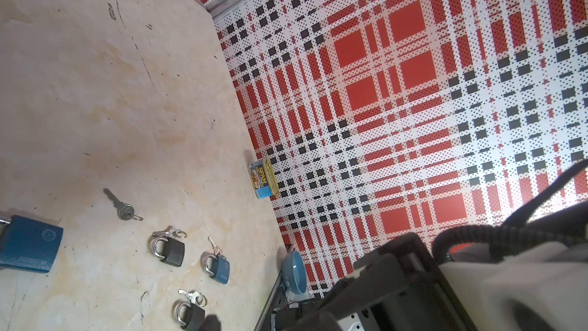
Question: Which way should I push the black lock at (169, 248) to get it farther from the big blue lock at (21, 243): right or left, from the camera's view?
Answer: Right.

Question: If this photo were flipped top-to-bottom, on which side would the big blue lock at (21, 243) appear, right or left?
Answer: Left.

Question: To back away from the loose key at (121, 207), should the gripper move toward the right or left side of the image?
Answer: Right.

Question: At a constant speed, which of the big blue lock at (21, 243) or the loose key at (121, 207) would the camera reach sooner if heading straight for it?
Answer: The big blue lock.

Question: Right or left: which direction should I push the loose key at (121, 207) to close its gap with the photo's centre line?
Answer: Right.

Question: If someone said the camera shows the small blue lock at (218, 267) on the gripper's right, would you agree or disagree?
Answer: Disagree.

